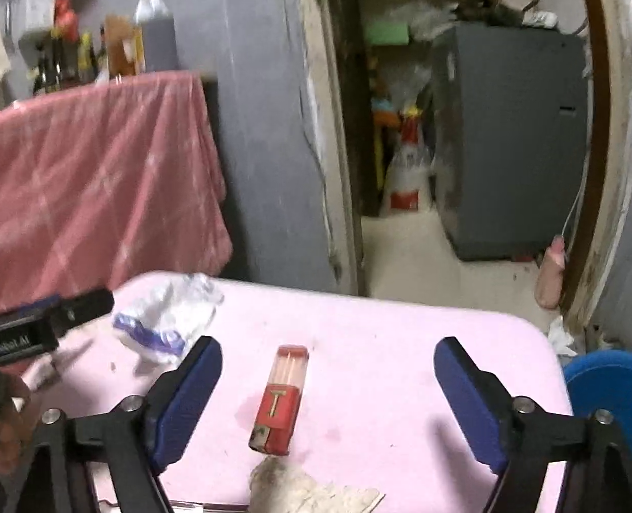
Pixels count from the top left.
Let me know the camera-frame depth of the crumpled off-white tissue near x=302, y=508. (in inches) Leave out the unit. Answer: 5
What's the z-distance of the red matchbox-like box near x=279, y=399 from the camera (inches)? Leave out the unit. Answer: 7
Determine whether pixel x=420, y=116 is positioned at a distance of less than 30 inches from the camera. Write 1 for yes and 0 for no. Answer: 0
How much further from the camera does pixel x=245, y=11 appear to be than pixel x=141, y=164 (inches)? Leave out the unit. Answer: 3
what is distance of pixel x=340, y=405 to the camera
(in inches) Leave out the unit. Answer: 7
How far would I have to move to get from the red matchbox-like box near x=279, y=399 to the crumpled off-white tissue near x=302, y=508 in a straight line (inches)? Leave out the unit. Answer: 3
